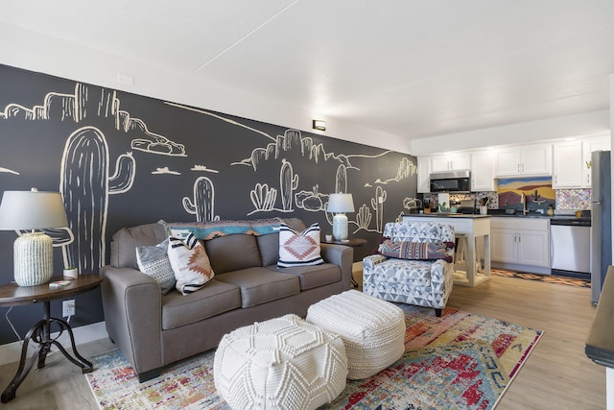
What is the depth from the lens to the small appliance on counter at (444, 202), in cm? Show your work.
Opposite edges: (443, 192), (444, 212)
Real size across the line of sight: about 39.1 cm
Size in the image = sqrt((444 - 443)^2 + (212 - 192)^2) = 20 px
Focal length: about 310 px
Distance = focal length * real size / size in the image = 310 * 39.1 / 20 = 606.0 cm
